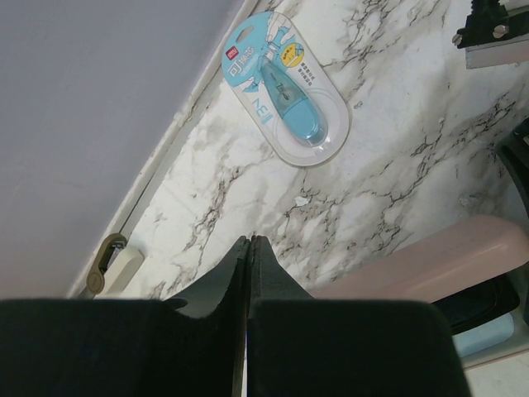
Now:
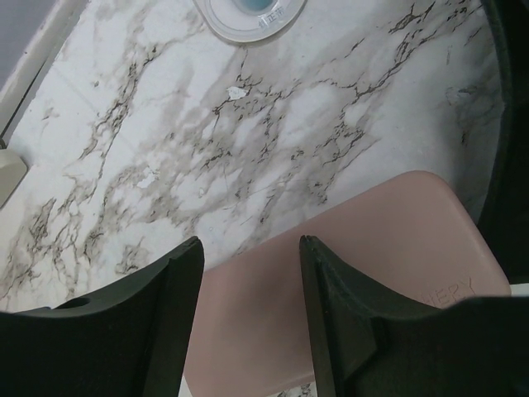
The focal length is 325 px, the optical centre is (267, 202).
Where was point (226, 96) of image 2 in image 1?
[294, 203]
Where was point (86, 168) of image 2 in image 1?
[188, 258]
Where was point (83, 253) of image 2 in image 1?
hidden
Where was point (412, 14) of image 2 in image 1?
[425, 143]
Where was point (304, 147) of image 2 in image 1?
[356, 240]
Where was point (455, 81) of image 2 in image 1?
[465, 189]
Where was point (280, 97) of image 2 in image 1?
[334, 203]
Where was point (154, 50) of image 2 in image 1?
[237, 171]
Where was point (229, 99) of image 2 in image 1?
[296, 206]
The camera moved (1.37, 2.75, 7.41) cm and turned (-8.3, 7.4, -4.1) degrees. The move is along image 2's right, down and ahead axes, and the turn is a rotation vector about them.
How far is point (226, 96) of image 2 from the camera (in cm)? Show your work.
Same point in image 1: (294, 203)
Lens distortion: small
With the camera's turn undone = (294, 203) rotated by (8.3, -7.4, 4.1) degrees = (254, 156)
Parallax in y = 156 - 96 = 60 px
Pixels from centre = 156 - 202 = -46 px
Depth = (focal length · move down - pixels from centre · move ahead) / parallax = (325 · 2.75 - (-46) · 7.41) / 60 = (893.75 - (-340.86)) / 60 = 1234.61 / 60 = 20.6 cm
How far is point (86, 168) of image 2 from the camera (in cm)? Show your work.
Same point in image 1: (188, 258)
Lens distortion: small
With the camera's turn undone = (188, 258) rotated by (8.3, -7.4, 4.1) degrees = (141, 204)
Parallax in x = 141 - 86 = 55 px
Pixels from centre = 141 - 267 = -126 px
Depth = (focal length · move right - pixels from centre · move ahead) / parallax = (325 · 1.37 - (-126) · 7.41) / 55 = (445.25 - (-933.66)) / 55 = 1378.91 / 55 = 25.1 cm
